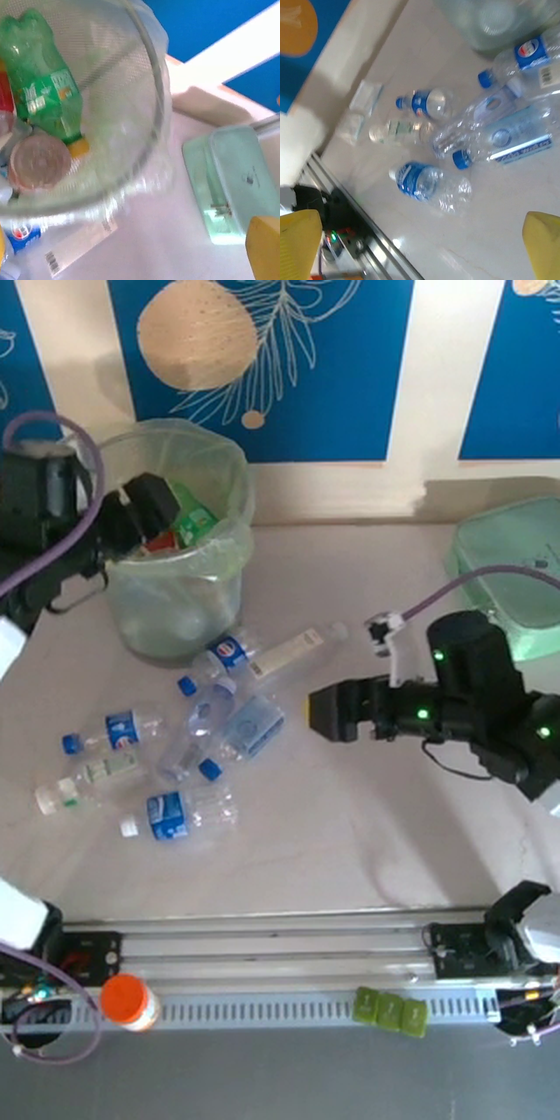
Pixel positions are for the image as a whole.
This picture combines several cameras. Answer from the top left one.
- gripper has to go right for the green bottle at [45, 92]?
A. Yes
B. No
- B. No
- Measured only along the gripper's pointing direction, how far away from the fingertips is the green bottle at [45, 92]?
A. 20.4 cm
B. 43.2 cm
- A. 20.4 cm
